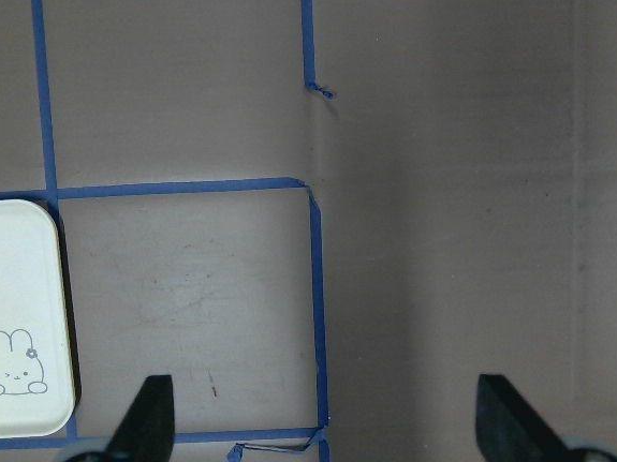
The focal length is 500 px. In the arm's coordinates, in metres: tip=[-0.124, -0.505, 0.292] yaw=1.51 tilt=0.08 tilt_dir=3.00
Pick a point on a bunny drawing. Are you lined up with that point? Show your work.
Bunny drawing: at (12, 364)
Where the gripper would land: (305, 258)
Gap right in the image: about -0.278 m
Gap up in the image: about -0.096 m
Image right, in the arm's axes = (cos(yaw), sin(yaw)) = (cos(1.51), sin(1.51)) = (0.061, 0.998)
Image up, in the arm's axes = (-sin(yaw), cos(yaw)) = (-0.998, 0.061)
Move = gap right * image right + gap up * image up = -0.278 * (0.061, 0.998) + (-0.096) * (-0.998, 0.061) = (0.079, -0.283) m
Goal = tip + move = (-0.124, -0.505) + (0.079, -0.283) = (-0.045, -0.788) m
Distance to move = sqrt(0.079^2 + (-0.283)^2) = 0.294 m
Lined up (within 0.02 m)? 0.294 >= 0.02, so no
